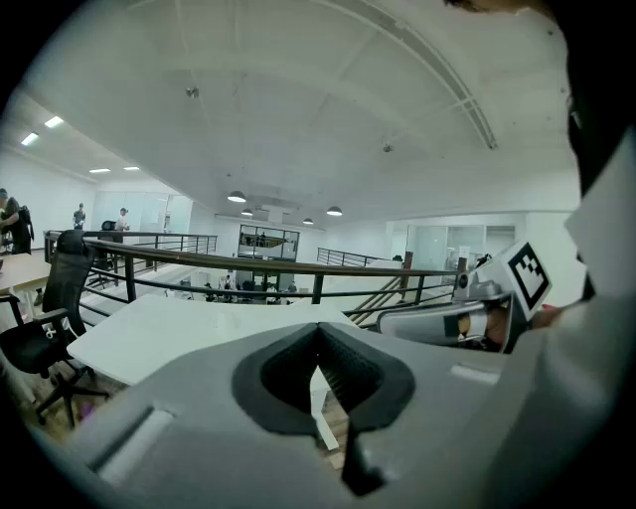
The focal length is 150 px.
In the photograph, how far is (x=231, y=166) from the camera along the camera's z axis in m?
3.89

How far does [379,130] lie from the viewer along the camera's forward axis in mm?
2519

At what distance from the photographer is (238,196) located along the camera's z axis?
3863 mm

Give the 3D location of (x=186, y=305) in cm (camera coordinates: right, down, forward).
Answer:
(-72.6, 29.4, 64.2)

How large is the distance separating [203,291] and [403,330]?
3.798 feet

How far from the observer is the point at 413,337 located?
116 millimetres

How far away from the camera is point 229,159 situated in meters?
3.55

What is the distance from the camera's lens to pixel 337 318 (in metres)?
0.86

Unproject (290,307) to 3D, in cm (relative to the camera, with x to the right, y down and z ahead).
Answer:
(-18.0, 36.1, 93.5)

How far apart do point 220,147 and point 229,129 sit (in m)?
0.73

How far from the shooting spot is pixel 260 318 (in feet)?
2.40

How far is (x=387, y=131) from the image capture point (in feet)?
8.16

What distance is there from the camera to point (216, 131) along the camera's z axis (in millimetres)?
2445

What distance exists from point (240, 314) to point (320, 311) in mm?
480

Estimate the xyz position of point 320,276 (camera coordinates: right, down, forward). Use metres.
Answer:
(0.018, 0.192, 1.163)
